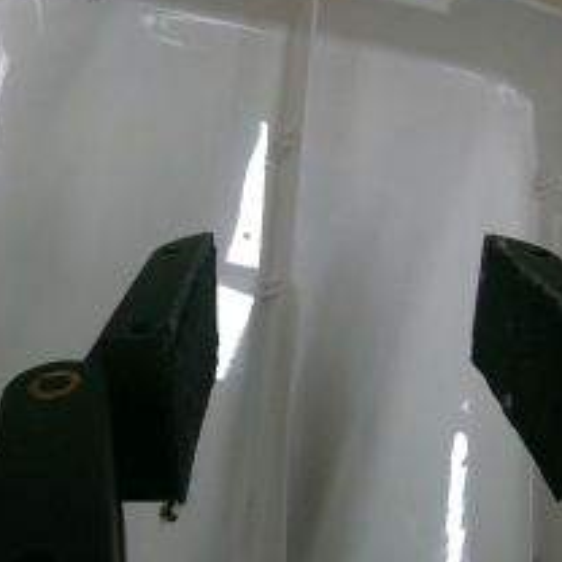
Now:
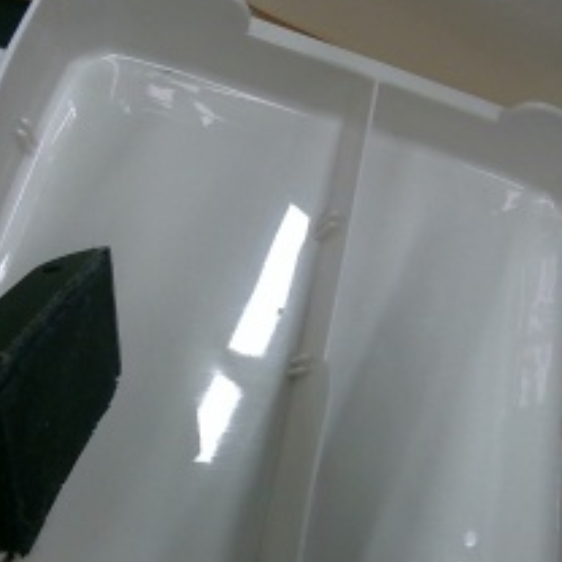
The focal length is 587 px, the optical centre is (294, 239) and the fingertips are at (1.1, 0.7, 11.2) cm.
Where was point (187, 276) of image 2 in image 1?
[149, 213]
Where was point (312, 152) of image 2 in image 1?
[259, 67]
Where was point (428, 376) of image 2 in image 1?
[398, 281]
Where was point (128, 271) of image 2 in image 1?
[90, 217]
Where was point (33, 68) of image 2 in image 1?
out of view
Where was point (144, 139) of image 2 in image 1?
[82, 74]
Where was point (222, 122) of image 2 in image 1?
[162, 47]
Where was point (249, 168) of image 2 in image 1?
[196, 93]
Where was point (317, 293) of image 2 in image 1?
[279, 214]
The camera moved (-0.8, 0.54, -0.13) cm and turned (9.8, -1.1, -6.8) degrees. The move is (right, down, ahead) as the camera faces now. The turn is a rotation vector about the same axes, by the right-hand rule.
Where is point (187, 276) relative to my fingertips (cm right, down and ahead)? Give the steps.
In image 1: (149, 213)
Lens distortion: small
With the camera's turn undone = (149, 213) rotated by (-9.8, 1.1, 6.8) degrees = (158, 297)
Shift in x = 158 − 187 = -29 px
Pixels from centre = 158 − 294 = -136 px
Depth = (focal length × move right − pixels from centre × move ahead) / shift = (587 × (-0.8) − (-136) × (-0.13)) / (-29) = (-469.6 − 17.68) / (-29) = -487.28 / (-29) = 16.8 cm
Right of the camera = (x − centre x) × depth / focal length = (187 − 294) × 16.8 / 587 = -3.1 cm
Down from the camera = (y − centre y) × depth / focal length = (276 − 239) × 16.8 / 587 = 1.1 cm
Offset = (right, down, depth) − fingertips = (-3.1, 1.1, 16.8) − (1.1, 0.7, 11.2) = (-4.2, 0.4, 5.6) cm
Would closing now pinch that exact spot? no
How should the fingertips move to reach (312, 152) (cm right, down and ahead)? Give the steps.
In image 1: (259, 67)
Lens distortion: small
With the camera's turn undone = (259, 67) rotated by (-9.8, 1.1, 6.8) degrees = (285, 170)
Shift in x = 285 − 312 = -27 px
Pixels from centre = 285 − 294 = -9 px
Depth = (focal length × move right − pixels from centre × move ahead) / shift = (587 × (-0.8) − (-9) × (-0.13)) / (-27) = (-469.6 − 1.17) / (-27) = -470.77 / (-27) = 17.4 cm
Right of the camera = (x − centre x) × depth / focal length = (312 − 294) × 17.4 / 587 = 0.5 cm
Down from the camera = (y − centre y) × depth / focal length = (152 − 239) × 17.4 / 587 = -2.6 cm
Offset = (right, down, depth) − fingertips = (0.5, -2.6, 17.4) − (1.1, 0.7, 11.2) = (-0.6, -3.3, 6.2) cm
Would closing now pinch that exact spot? no
